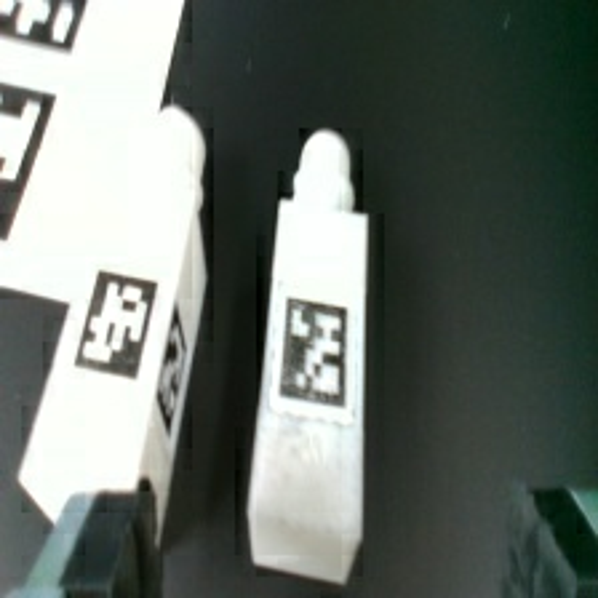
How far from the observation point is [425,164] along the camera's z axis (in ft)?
0.61

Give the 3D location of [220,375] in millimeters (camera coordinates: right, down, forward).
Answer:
(-30, 17, 153)

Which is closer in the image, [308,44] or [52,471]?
[52,471]

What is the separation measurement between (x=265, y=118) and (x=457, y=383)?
4.01 inches

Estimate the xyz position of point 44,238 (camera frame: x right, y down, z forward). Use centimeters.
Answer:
(-10.0, -1.2, 16.3)

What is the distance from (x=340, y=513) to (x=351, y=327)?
0.03 meters

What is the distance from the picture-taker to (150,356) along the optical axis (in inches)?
4.82

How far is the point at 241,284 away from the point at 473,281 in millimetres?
93

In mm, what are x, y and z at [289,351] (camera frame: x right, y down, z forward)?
(-4, 9, 123)

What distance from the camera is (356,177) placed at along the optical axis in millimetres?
182

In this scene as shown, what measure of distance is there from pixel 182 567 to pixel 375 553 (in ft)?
0.20

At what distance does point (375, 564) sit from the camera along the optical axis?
137mm

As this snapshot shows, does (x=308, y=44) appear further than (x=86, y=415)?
Yes

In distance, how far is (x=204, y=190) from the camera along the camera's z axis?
0.574 feet

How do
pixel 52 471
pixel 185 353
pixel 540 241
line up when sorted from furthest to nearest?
pixel 540 241 > pixel 185 353 > pixel 52 471

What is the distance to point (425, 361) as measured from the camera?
160mm

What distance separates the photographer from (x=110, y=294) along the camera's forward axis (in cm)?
12.7

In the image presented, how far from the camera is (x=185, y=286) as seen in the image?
13.8 cm

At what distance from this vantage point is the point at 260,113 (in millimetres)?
188

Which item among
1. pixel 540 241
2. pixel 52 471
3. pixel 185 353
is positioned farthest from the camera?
pixel 540 241

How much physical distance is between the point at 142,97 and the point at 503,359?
0.530ft

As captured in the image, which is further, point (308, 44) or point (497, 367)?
point (308, 44)

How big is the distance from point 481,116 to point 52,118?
190 mm
